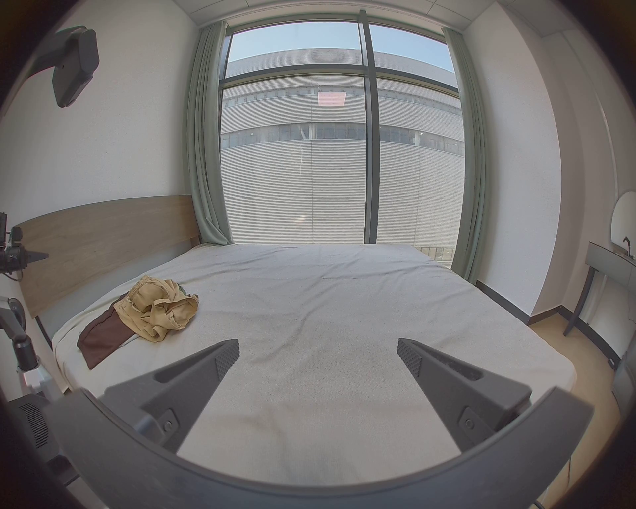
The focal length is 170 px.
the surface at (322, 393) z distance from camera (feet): 1
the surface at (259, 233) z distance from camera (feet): 5
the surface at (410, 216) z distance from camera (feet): 5
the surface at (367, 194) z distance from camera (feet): 5
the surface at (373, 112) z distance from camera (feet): 4
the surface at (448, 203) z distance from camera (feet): 5
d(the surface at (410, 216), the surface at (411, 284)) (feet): 3
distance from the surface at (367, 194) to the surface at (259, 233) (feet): 3
